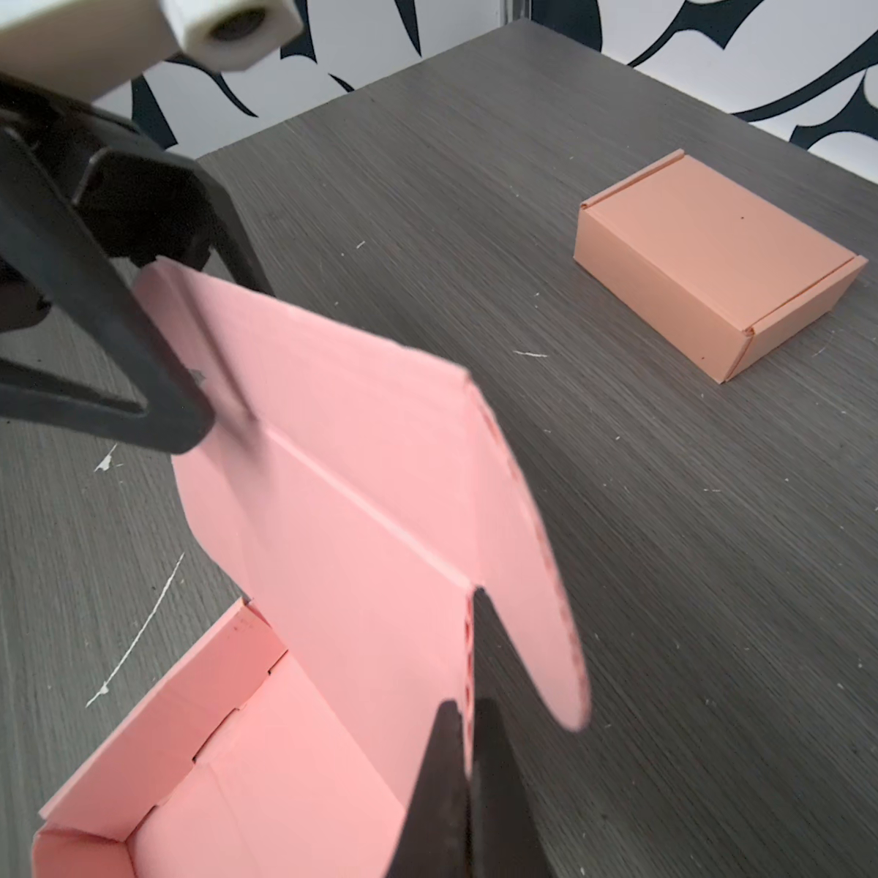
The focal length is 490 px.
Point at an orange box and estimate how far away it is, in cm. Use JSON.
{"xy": [726, 272], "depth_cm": 30.7}
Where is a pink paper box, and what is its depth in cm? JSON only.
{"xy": [360, 507], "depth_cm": 10.6}
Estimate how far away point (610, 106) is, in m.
0.51
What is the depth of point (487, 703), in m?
0.09
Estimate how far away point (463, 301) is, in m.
0.38
